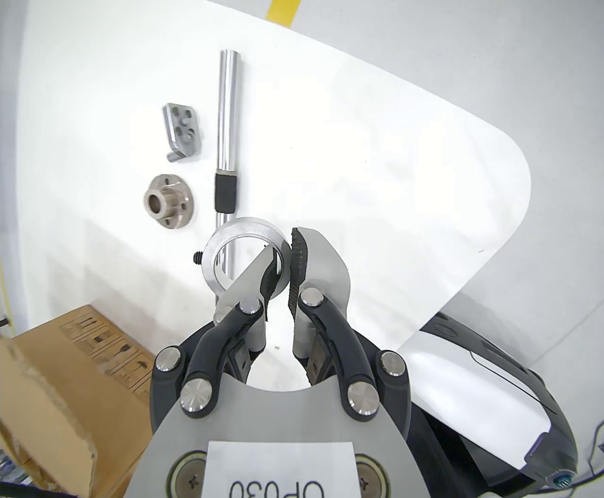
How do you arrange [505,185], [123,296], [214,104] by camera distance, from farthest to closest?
[123,296] → [214,104] → [505,185]

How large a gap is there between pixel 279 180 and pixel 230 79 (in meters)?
0.082

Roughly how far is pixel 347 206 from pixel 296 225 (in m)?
0.044

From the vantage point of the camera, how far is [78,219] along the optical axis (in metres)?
0.303

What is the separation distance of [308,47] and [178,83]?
12.0cm

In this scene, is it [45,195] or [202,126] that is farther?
[45,195]

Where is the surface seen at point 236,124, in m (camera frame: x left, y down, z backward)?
(0.045, -0.095, -0.185)

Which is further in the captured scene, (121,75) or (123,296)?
(123,296)

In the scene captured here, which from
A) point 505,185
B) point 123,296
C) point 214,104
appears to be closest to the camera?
point 505,185

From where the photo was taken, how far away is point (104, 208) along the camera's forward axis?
0.903 feet

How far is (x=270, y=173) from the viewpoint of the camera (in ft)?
0.610

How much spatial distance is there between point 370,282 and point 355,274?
1.3 centimetres

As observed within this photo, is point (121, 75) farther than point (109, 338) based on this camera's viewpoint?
No

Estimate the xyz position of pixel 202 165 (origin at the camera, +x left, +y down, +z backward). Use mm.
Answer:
(81, -68, -207)

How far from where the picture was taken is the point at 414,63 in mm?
593

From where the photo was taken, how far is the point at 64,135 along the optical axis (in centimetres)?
27.2

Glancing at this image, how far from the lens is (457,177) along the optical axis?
14.0 cm

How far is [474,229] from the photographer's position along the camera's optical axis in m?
0.144

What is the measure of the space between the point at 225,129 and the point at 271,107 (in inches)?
1.55

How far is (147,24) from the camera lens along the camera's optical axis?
0.191 m

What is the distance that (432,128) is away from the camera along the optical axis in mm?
139

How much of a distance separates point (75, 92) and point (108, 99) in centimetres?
6.6

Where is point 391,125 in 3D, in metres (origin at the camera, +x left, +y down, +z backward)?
(-0.068, -0.077, -0.147)
